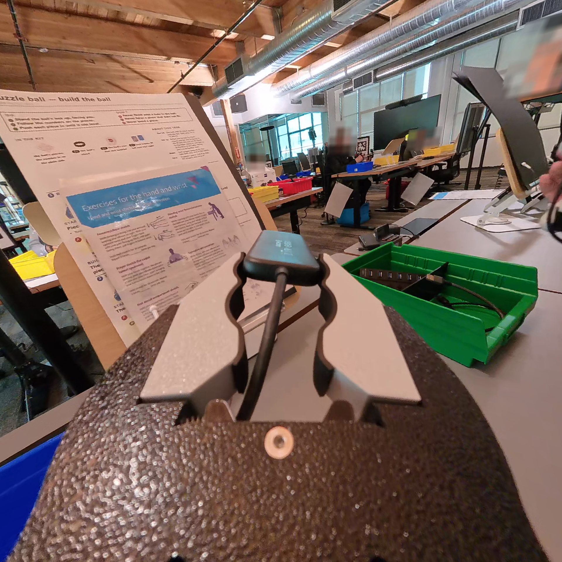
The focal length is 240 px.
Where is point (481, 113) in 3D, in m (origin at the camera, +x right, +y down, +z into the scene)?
(1.483, -1.239, 1.746)

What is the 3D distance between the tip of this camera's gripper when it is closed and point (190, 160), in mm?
371

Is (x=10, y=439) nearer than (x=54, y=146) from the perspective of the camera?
No

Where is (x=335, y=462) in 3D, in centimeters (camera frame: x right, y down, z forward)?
(1.1, 3.6, 4.7)

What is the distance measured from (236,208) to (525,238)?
0.93m

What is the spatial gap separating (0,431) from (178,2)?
5101mm

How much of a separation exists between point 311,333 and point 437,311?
0.773 ft

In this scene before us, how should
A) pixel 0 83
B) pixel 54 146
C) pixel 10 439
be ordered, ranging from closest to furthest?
pixel 54 146
pixel 10 439
pixel 0 83

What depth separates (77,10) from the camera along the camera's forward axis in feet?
11.21

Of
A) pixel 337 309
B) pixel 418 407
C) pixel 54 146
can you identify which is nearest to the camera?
pixel 418 407

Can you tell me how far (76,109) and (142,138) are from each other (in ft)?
0.30

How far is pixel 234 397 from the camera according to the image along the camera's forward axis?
0.39 metres

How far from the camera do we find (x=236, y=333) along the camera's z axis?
8.1cm

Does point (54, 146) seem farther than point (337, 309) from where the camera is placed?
Yes

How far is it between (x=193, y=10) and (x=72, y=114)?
4.85 meters

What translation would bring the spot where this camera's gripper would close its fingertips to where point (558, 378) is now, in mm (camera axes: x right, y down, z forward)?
(398, 154, 186)

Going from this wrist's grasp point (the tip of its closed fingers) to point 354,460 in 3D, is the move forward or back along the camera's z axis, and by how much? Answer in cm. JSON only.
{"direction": "back", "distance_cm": 10.5}

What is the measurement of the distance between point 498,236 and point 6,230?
247.2 cm

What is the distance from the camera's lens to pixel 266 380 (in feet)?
1.36

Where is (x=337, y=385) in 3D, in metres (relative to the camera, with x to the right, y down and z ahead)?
(0.016, 0.031, 0.069)

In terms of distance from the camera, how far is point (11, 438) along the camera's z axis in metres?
0.39

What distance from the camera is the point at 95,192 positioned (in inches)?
13.22

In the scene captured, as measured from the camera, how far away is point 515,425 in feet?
0.97

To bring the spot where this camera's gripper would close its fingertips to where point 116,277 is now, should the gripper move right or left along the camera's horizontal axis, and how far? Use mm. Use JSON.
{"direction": "left", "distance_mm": 229}

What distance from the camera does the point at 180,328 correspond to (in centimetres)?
8.3

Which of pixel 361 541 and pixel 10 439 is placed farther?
pixel 10 439

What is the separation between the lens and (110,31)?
148.52 inches
